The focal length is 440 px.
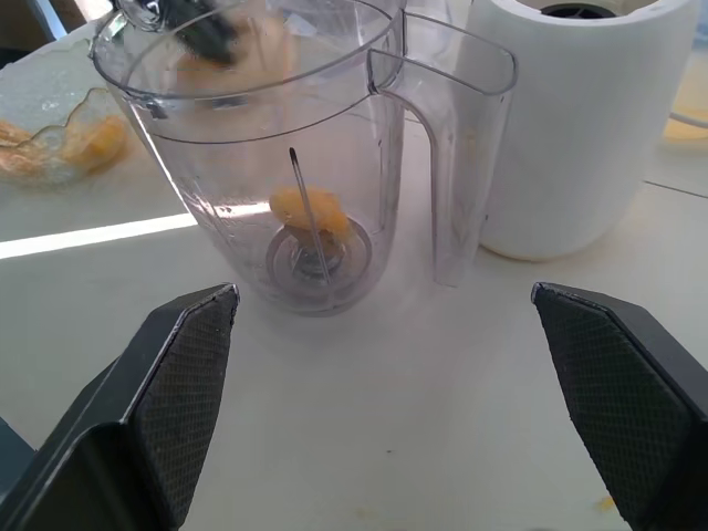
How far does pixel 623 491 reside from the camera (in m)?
0.068

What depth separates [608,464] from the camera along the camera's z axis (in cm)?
7.1

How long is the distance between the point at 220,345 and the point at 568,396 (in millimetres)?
69

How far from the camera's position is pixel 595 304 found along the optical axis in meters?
0.078

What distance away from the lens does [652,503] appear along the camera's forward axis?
6.2cm

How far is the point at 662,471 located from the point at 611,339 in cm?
2.0

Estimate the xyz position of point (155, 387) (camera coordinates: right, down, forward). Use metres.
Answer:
(-0.027, 0.017, 0.061)

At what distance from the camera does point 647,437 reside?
6.3 cm

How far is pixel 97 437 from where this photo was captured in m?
0.054

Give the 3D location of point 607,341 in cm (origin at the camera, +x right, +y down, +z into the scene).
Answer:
(4.3, 1.3, 7.2)

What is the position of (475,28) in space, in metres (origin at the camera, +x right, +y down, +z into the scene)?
(0.063, -0.118, 0.214)

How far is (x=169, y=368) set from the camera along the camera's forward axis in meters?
0.065

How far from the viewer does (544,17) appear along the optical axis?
194 millimetres

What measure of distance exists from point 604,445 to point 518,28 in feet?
0.626

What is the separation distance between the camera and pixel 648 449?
6.3 cm
